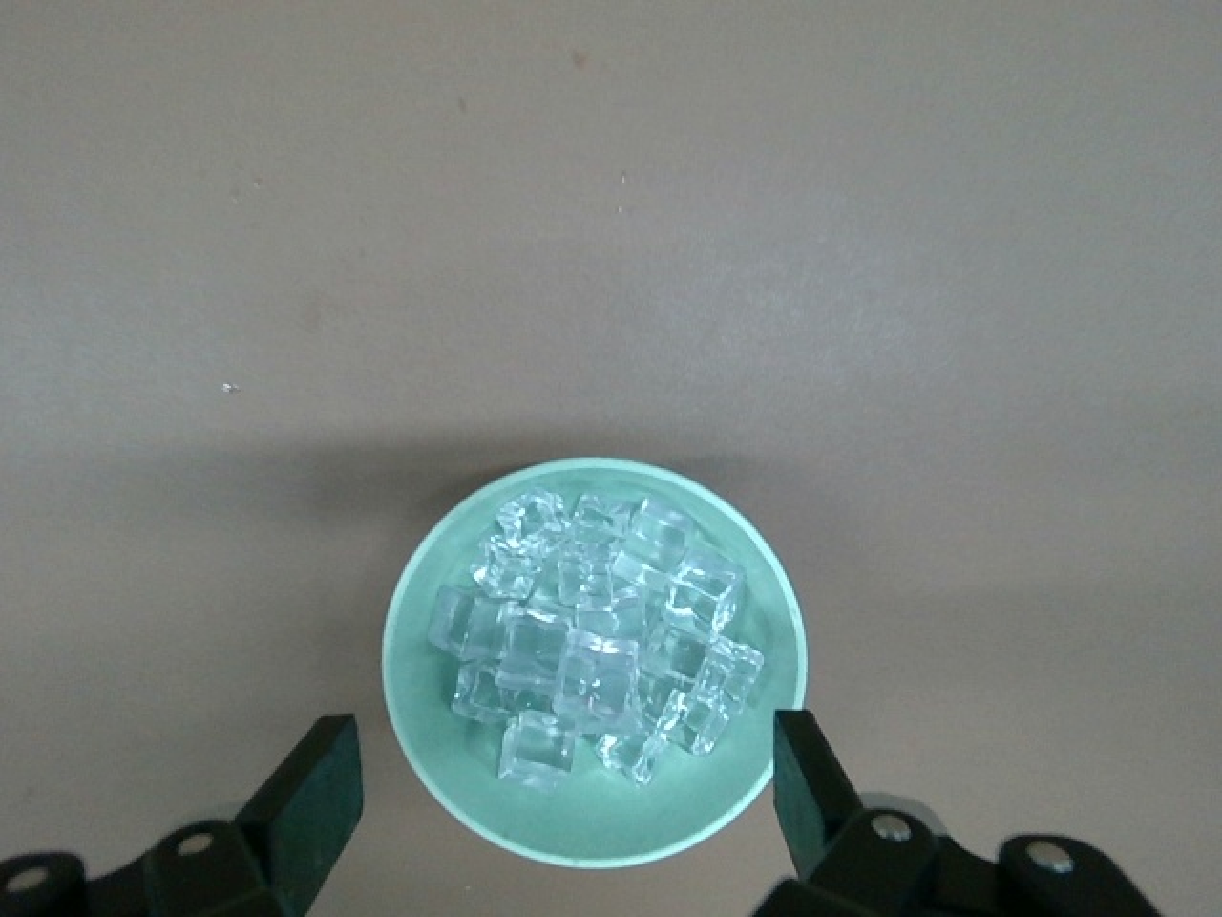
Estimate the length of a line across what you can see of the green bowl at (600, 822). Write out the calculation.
Real size ≈ 13.5 cm
Edge pixels: (511, 848), (673, 473)
Size in pixels = √((673 − 511)² + (848 − 473)²) = 408 px
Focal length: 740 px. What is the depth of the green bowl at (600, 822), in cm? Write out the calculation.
Depth = focal length × real size / size in pixels = 740 × 13.5 / 408 = 24.5 cm
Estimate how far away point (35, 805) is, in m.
0.296
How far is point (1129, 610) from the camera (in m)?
0.285
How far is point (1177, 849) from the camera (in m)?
0.294
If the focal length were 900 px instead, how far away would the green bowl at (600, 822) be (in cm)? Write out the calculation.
Depth = focal length × real size / size in pixels = 900 × 13.5 / 408 = 29.8 cm
